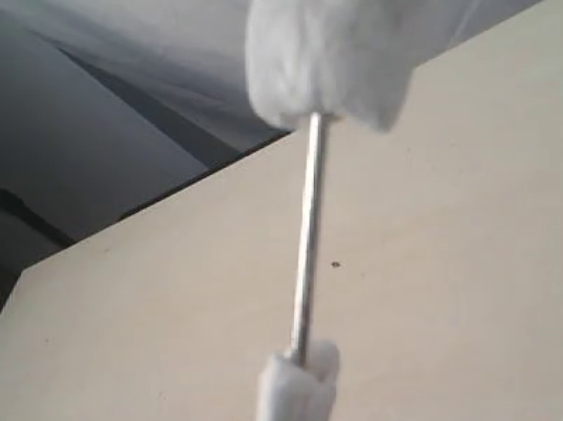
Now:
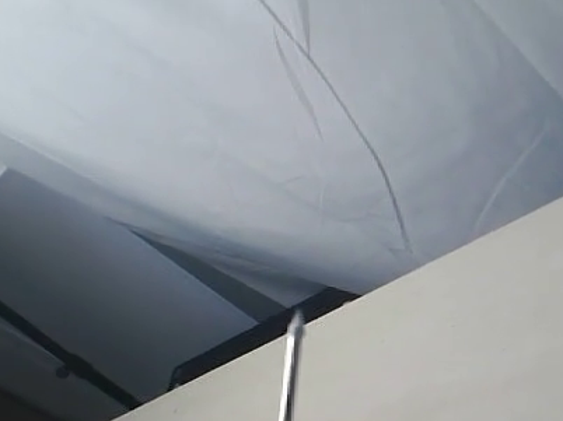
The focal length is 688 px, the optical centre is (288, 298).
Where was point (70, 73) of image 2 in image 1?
out of view
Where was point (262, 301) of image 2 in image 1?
[213, 144]
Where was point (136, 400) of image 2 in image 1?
[68, 239]
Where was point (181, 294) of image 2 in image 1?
[124, 132]
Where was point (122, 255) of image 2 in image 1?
[57, 83]
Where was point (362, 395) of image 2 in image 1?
[303, 227]
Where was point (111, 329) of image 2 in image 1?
[50, 169]
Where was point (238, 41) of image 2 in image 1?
out of view
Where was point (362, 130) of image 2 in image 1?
out of view
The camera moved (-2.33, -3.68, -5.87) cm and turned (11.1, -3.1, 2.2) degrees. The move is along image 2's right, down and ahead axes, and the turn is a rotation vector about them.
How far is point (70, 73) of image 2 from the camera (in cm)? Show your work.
Same point in image 1: out of view, so can't triangulate
Depth by eye ≈ 77.7 cm
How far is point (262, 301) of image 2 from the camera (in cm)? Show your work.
Same point in image 1: (213, 144)
Lens distortion: small
With the camera's turn undone = (213, 144) rotated by (-11.1, 3.1, -2.2) degrees = (249, 282)
Disparity in y = 282 - 301 = -19 px
Pixels from centre = 282 - 298 = -16 px
Depth = (focal length * move down - pixels from centre * move ahead) / disparity = (688 * (-3.68) - (-16) * (-5.87)) / (-19) = (-2531.84 - 93.92) / (-19) = -2625.76 / (-19) = 138.2 cm
